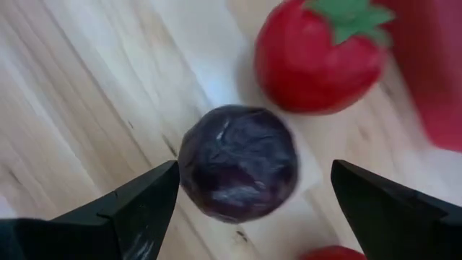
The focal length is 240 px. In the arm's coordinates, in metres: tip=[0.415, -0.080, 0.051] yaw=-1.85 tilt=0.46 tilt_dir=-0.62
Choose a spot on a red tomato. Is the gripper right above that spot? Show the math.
Red tomato: pixel (316, 74)
Going straight down, the gripper lands at: (256, 171)
Error right in the picture ≈ 0.027 m
Error up in the picture ≈ 0.045 m
Picture right, in the arm's axes = (cos(yaw), sin(yaw)) = (cos(-1.85), sin(-1.85)) = (-0.276, -0.961)
Picture up, in the arm's axes = (-sin(yaw), cos(yaw)) = (0.961, -0.276)
Move = error right * picture right + error up * picture up = 0.027 * (-0.276, -0.961) + 0.045 * (0.961, -0.276) = (0.036, -0.038) m
Goal = tip + move = (0.415, -0.080) + (0.036, -0.038) = (0.451, -0.118) m
Length of the move = sqrt(0.036^2 + (-0.038)^2) = 0.052 m
Lined up (within 0.02 m)? 0.052 >= 0.02, so no
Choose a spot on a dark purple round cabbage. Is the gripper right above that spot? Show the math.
Dark purple round cabbage: pixel (238, 156)
Going straight down, the gripper lands at: (256, 171)
Error right in the picture ≈ -0.008 m
Error up in the picture ≈ 0.007 m
Picture right, in the arm's axes = (cos(yaw), sin(yaw)) = (cos(-1.85), sin(-1.85)) = (-0.276, -0.961)
Picture up, in the arm's axes = (-sin(yaw), cos(yaw)) = (0.961, -0.276)
Move = error right * picture right + error up * picture up = -0.008 * (-0.276, -0.961) + 0.007 * (0.961, -0.276) = (0.009, 0.006) m
Goal = tip + move = (0.415, -0.080) + (0.009, 0.006) = (0.424, -0.074) m
Length of the move = sqrt(0.009^2 + 0.006^2) = 0.011 m
Lined up (within 0.02 m)? 0.011 < 0.02, so yes
